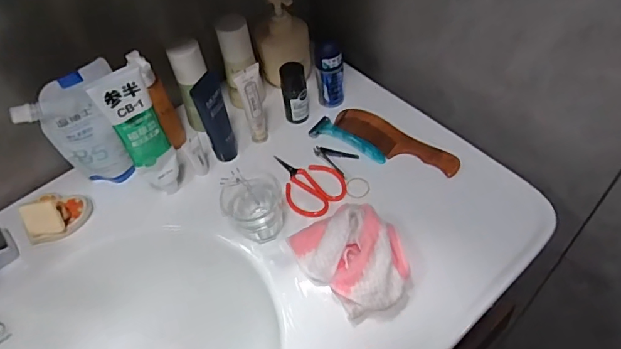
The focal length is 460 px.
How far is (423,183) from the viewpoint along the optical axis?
607 mm

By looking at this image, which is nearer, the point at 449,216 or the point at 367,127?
the point at 449,216

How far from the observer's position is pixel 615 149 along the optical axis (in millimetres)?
535

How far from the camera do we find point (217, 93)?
0.564 m

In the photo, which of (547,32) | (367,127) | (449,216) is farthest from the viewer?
(367,127)

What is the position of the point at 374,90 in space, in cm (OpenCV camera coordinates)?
(9.7, -12.8, 70.4)

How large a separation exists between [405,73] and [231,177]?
31.0cm

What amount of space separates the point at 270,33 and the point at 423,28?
216 millimetres

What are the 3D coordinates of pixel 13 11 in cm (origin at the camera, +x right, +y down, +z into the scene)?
(-37.6, -20.6, 58.9)

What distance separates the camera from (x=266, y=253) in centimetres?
56.4

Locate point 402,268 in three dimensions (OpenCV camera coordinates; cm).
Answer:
(10.1, 10.3, 50.9)

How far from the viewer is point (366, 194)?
60.3cm

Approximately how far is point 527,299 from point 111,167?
0.685 meters

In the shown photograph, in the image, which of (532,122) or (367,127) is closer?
(532,122)

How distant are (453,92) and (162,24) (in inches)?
18.40

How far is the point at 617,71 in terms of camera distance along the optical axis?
47.7cm

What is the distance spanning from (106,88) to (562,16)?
48.3 cm

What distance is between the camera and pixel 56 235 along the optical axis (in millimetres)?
581

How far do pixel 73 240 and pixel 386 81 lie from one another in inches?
20.17

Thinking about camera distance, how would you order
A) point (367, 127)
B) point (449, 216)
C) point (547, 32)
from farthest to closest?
1. point (367, 127)
2. point (449, 216)
3. point (547, 32)

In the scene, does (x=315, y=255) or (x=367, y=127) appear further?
(x=367, y=127)

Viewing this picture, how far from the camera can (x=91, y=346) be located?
63.3 centimetres

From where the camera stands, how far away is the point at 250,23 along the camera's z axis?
65.8 cm
